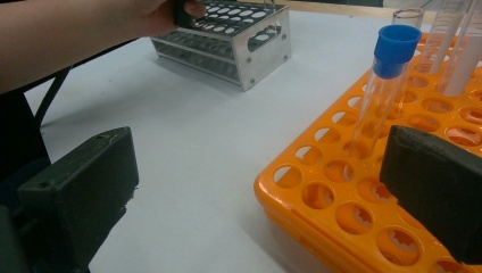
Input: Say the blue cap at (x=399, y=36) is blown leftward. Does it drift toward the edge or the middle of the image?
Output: the middle
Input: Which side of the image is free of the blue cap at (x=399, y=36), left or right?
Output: left
